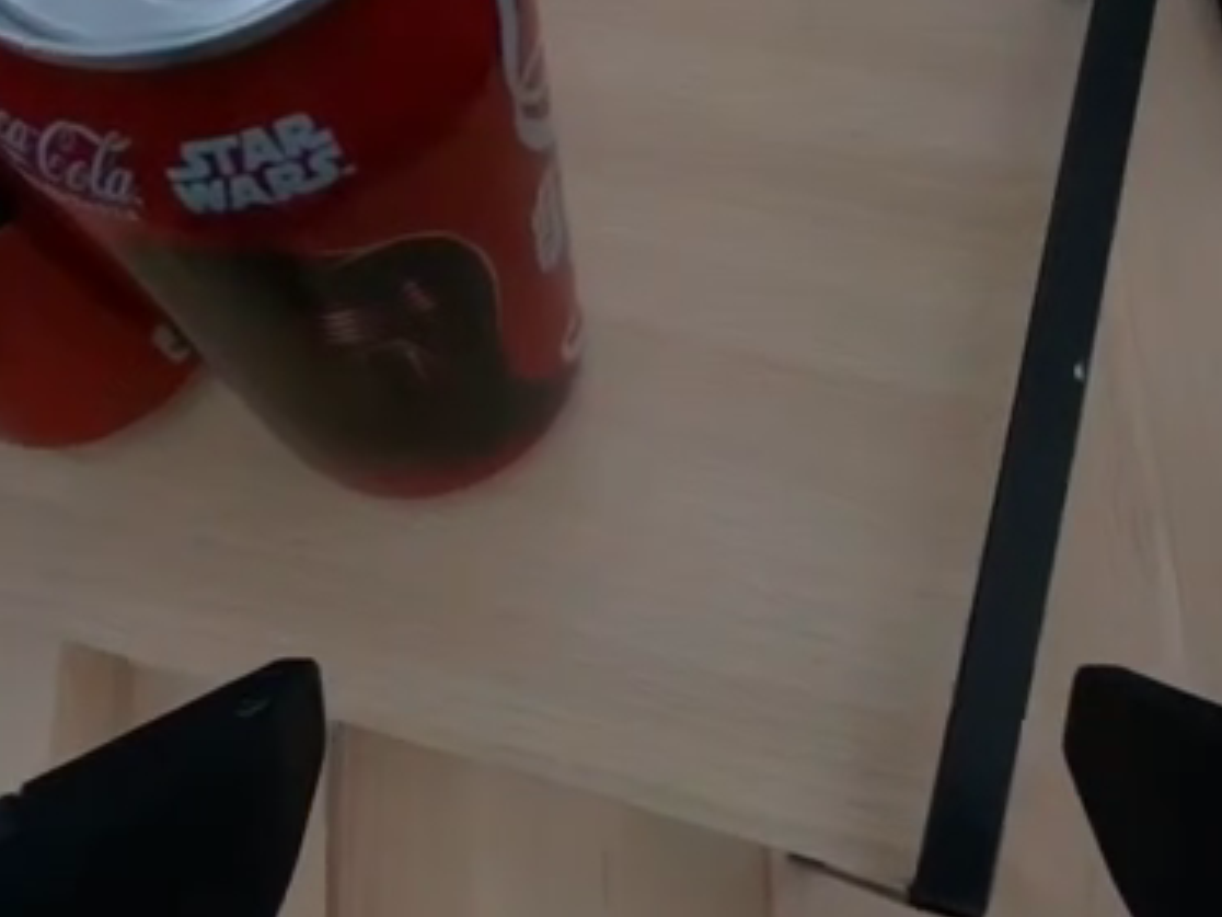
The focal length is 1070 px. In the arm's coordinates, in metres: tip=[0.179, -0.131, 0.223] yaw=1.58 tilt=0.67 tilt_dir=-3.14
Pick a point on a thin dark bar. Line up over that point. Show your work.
Thin dark bar: pixel (1042, 488)
Going straight down, the gripper lands at: (664, 789)
Gap right in the picture ≈ 0.061 m
Gap up in the picture ≈ 0.044 m
Picture right, in the arm's axes = (cos(yaw), sin(yaw)) = (cos(1.58), sin(1.58)) = (-0.009, 1.000)
Picture up, in the arm's axes = (-sin(yaw), cos(yaw)) = (-1.000, -0.009)
Move = gap right · picture right + gap up · picture up = 0.061 · (-0.009, 1.000) + 0.044 · (-1.000, -0.009) = (-0.045, 0.061) m
Goal = tip + move = (0.179, -0.131) + (-0.045, 0.061) = (0.134, -0.070) m
Length of the move = √((-0.045)² + 0.061²) = 0.076 m
Already lined up (within 0.02 m)? 0.076 ≥ 0.02, so no
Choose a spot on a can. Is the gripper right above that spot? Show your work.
Can: pixel (261, 93)
Going straight down, the gripper lands at: (664, 789)
Gap right in the picture ≈ -0.043 m
Gap up in the picture ≈ 0.053 m
Picture right, in the arm's axes = (cos(yaw), sin(yaw)) = (cos(1.58), sin(1.58)) = (-0.009, 1.000)
Picture up, in the arm's axes = (-sin(yaw), cos(yaw)) = (-1.000, -0.009)
Move = gap right · picture right + gap up · picture up = -0.043 · (-0.009, 1.000) + 0.053 · (-1.000, -0.009) = (-0.053, -0.043) m
Goal = tip + move = (0.179, -0.131) + (-0.053, -0.043) = (0.126, -0.174) m
Length of the move = √((-0.053)² + (-0.043)²) = 0.068 m
Lined up (within 0.02 m)? 0.068 ≥ 0.02, so no
